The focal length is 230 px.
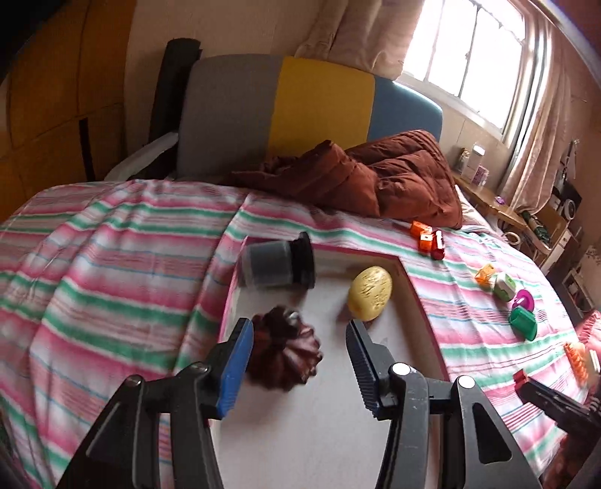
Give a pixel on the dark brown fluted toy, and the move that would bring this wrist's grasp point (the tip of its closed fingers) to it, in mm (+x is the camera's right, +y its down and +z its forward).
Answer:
(285, 352), offset (-9, 28, 23)

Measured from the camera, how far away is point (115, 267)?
0.713ft

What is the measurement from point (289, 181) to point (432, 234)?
0.905 ft

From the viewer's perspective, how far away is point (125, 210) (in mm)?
293

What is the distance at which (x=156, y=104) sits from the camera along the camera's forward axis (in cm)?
69.7

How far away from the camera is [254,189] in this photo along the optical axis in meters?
0.392

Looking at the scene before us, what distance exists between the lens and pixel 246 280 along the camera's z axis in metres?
0.211

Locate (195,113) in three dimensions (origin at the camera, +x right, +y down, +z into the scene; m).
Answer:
(-0.407, -0.589, 0.703)

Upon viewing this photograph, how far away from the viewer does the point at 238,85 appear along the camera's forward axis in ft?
2.186

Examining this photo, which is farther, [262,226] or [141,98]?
[141,98]

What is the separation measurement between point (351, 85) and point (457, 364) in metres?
0.947

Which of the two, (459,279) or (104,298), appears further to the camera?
(459,279)

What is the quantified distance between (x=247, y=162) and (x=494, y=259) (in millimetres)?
890

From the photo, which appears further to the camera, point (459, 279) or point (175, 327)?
point (459, 279)

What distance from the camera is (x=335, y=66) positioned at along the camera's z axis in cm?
65.1

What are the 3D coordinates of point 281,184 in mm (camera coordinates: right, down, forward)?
(-28, -129, 366)

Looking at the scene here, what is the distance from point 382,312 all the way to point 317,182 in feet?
0.729

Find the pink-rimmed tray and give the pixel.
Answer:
[420, 301]

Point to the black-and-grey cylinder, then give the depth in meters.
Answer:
(275, 266), 0.211 meters

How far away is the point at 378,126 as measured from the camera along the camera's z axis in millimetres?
769
